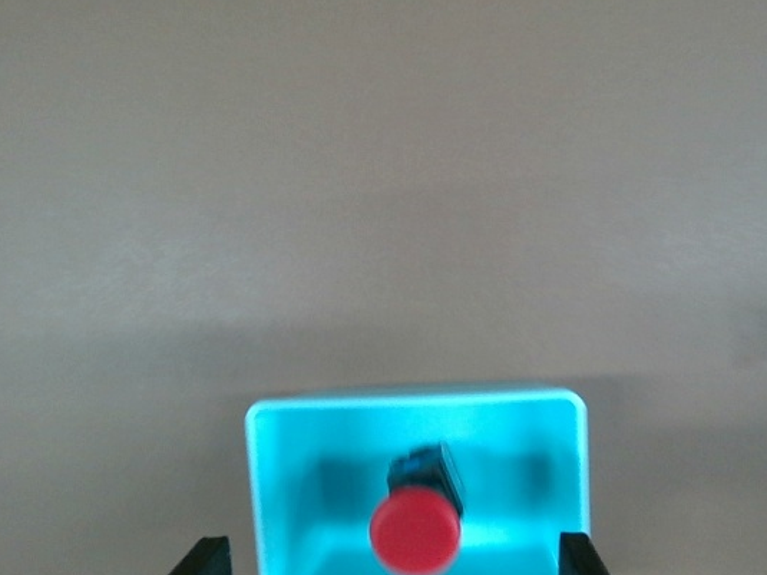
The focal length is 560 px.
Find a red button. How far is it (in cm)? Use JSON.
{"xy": [415, 531], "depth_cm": 23.0}
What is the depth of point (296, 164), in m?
0.29
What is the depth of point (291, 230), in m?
0.30
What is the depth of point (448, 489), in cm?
26.0
